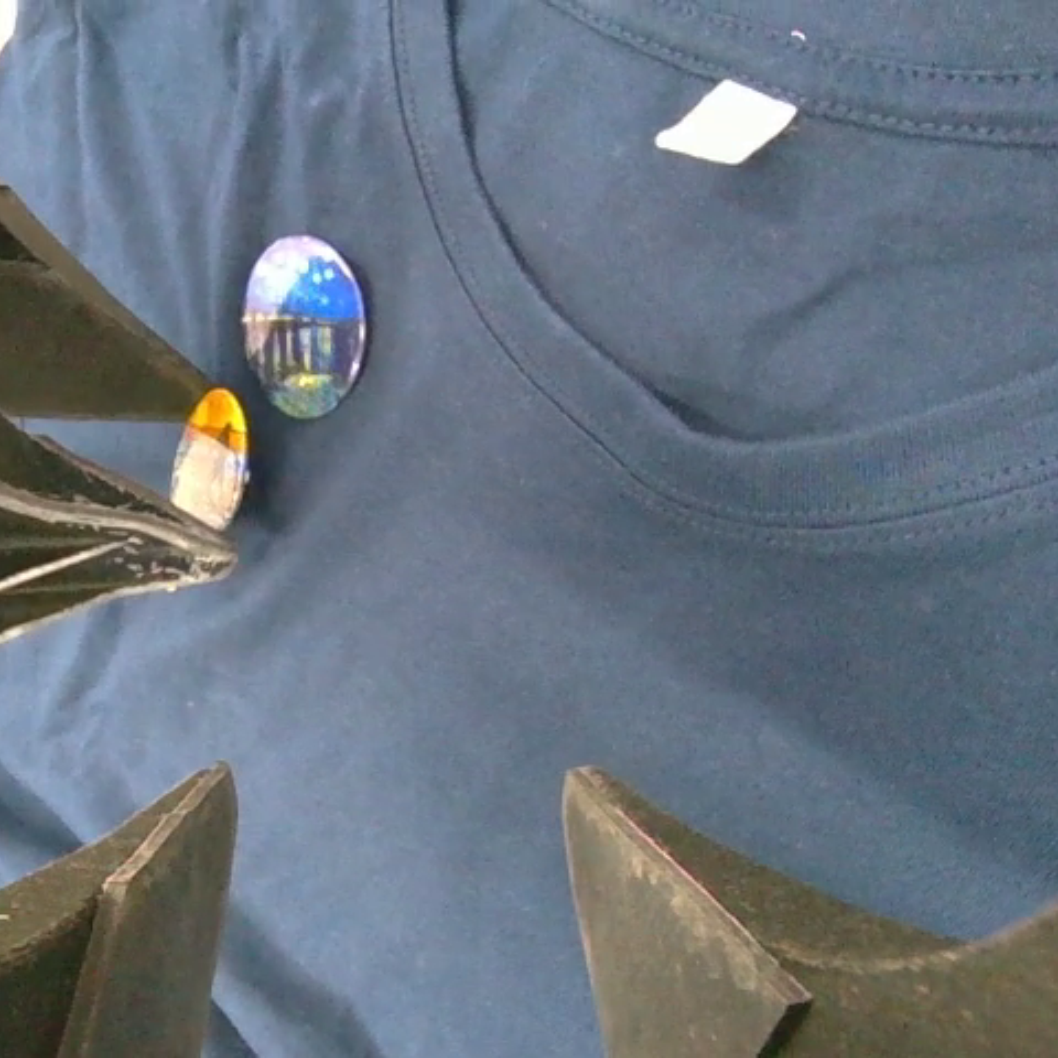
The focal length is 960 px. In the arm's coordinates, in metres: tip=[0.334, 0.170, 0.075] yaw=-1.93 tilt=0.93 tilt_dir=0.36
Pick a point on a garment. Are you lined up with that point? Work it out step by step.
Garment: at (796, 512)
Spot straight below the gripper: (605, 697)
Offset right in the picture ≈ 0.038 m
Offset up in the picture ≈ 0.039 m
Picture right, in the arm's axes = (cos(yaw), sin(yaw)) = (cos(-1.93), sin(-1.93)) = (-0.352, -0.936)
Picture up, in the arm's axes = (-sin(yaw), cos(yaw)) = (0.936, -0.352)
Move = offset right × picture right + offset up × picture up = 0.038 × (-0.352, -0.936) + 0.039 × (0.936, -0.352) = (0.023, -0.049) m
Goal = tip + move = (0.334, 0.170) + (0.023, -0.049) = (0.357, 0.121) m
Distance to move = √(0.023² + (-0.049)²) = 0.054 m
Lined up (within 0.02 m)? 0.054 ≥ 0.02, so no
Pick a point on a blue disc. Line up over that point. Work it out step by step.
Blue disc: at (303, 307)
Spot straight below the gripper: (605, 697)
Offset right in the picture ≈ -0.082 m
Offset up in the picture ≈ 0.086 m
Picture right, in the arm's axes = (cos(yaw), sin(yaw)) = (cos(-1.93), sin(-1.93)) = (-0.352, -0.936)
Picture up, in the arm's axes = (-sin(yaw), cos(yaw)) = (0.936, -0.352)
Move = offset right × picture right + offset up × picture up = -0.082 × (-0.352, -0.936) + 0.086 × (0.936, -0.352) = (0.109, 0.046) m
Goal = tip + move = (0.334, 0.170) + (0.109, 0.046) = (0.443, 0.216) m
Distance to move = √(0.109² + 0.046²) = 0.118 m
Already lined up (within 0.02 m)? 0.118 ≥ 0.02, so no
